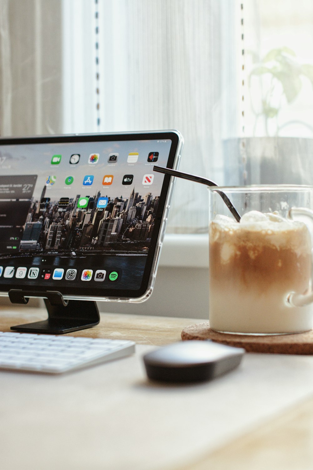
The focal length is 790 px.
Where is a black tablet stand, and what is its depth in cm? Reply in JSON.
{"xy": [57, 312], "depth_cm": 87.4}
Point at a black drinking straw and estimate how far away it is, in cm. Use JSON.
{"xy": [198, 181], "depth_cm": 78.7}
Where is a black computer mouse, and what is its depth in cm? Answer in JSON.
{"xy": [192, 361], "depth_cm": 60.5}
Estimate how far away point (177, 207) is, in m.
1.017
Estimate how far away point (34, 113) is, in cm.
111.1
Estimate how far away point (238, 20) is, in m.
0.968
